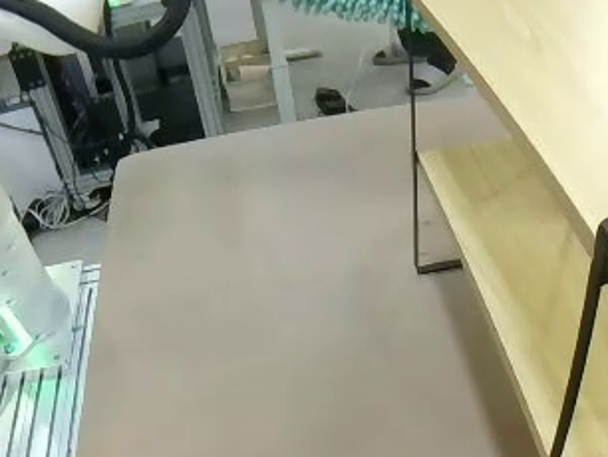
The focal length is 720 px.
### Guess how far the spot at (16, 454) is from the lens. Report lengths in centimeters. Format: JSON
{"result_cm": 82.4}

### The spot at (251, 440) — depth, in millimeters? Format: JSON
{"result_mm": 691}

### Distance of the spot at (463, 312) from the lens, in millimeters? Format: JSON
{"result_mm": 750}

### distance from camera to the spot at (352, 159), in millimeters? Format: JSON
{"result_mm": 1039}

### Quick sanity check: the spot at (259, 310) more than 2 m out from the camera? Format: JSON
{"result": false}

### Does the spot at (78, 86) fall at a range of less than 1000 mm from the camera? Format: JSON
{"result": false}

